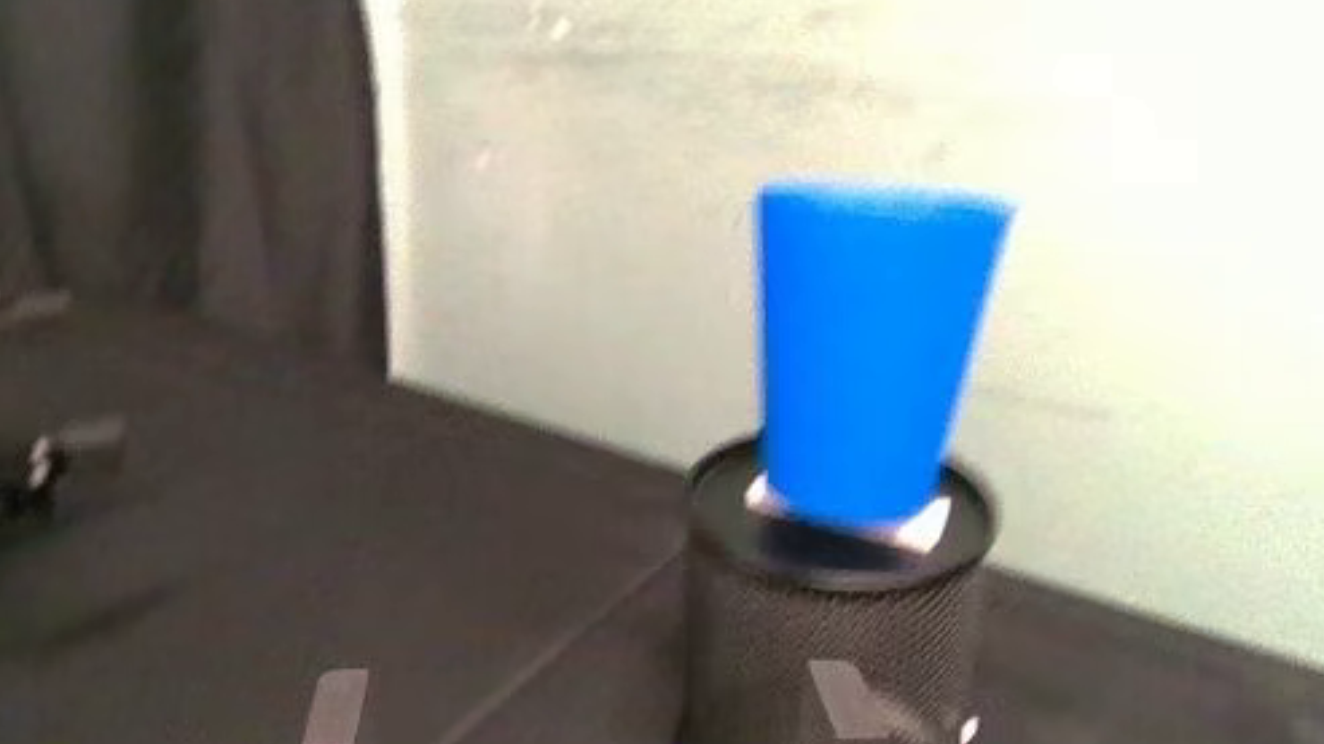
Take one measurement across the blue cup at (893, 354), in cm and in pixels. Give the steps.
Actual span ≈ 4.9 cm
Endpoints: (764, 354), (968, 354)
Span in pixels = 968 - 764 = 204 px
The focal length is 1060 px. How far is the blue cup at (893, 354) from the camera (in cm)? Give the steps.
Distance from the camera = focal length × actual span / span in pixels = 1060 × 4.9 / 204 = 25.5 cm
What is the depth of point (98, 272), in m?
0.864
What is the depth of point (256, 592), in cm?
43.5
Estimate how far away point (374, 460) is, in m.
0.546
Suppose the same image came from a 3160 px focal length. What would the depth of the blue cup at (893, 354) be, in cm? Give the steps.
Distance from the camera = focal length × actual span / span in pixels = 3160 × 4.9 / 204 = 75.9 cm
